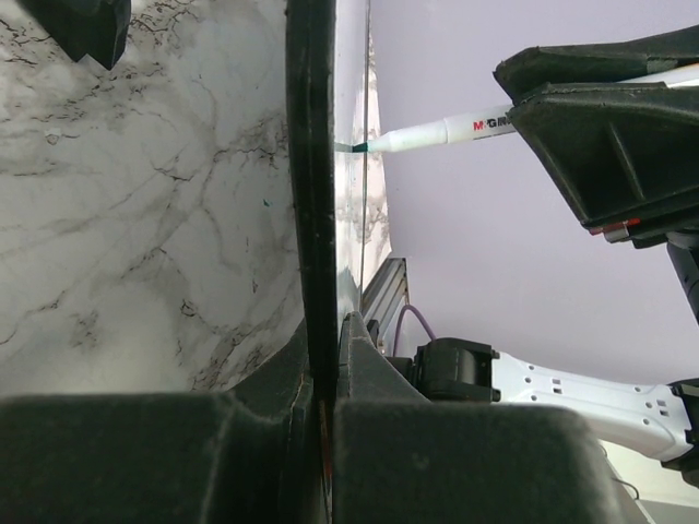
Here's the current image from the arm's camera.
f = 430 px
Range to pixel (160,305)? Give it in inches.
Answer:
About 8.1 in.
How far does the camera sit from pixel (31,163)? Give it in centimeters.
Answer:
The camera is 14.8 cm from pixel (31,163).
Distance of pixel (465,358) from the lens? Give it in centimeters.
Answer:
Its depth is about 44.3 cm.
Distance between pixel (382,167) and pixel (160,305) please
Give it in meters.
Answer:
Approximately 0.484 m.
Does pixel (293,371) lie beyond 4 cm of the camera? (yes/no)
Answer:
yes
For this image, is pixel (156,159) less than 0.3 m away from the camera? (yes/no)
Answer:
yes
